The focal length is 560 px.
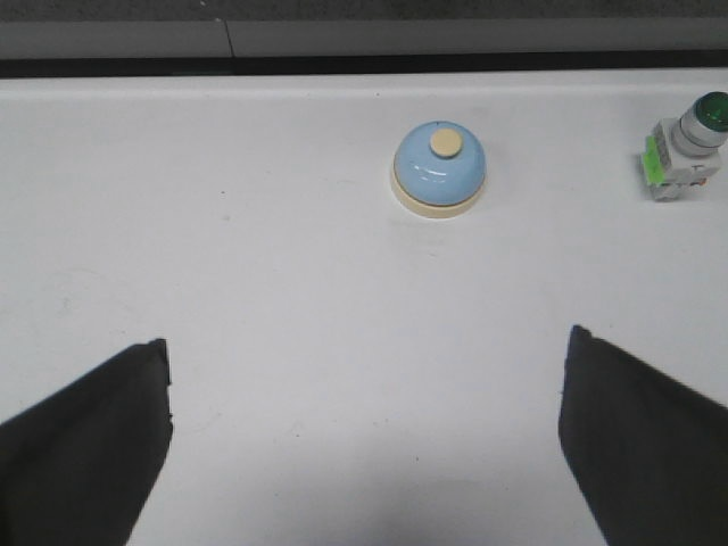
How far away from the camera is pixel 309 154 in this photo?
1.267 feet

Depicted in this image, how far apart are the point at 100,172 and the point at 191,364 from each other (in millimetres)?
148

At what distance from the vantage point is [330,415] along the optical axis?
317mm

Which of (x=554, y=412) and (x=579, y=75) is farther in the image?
(x=579, y=75)

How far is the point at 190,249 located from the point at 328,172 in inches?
4.09

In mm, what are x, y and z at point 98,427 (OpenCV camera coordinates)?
(-36, 24, 76)

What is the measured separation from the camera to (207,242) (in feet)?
1.169

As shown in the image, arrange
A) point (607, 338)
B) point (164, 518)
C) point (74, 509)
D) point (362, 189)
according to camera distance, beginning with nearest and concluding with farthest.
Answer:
point (74, 509), point (164, 518), point (607, 338), point (362, 189)

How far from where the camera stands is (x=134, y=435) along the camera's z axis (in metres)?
0.085

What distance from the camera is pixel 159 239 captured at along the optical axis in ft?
1.168

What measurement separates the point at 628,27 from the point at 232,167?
293 millimetres

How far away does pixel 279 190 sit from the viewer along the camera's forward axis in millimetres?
374

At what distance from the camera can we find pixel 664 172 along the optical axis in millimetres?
349

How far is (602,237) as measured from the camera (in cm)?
36.7

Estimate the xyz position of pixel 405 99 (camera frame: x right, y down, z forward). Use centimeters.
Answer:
(3.0, -10.8, 40.9)

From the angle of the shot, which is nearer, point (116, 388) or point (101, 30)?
point (116, 388)

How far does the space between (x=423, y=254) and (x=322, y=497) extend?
0.155 meters

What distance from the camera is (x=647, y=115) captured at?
0.404 metres

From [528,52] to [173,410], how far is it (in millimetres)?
348

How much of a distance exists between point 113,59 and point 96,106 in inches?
1.53

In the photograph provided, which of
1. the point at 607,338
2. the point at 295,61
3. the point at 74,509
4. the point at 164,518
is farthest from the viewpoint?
the point at 295,61

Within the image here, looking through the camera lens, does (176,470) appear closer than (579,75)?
Yes

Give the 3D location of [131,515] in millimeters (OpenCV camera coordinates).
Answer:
(-35, 40, 84)
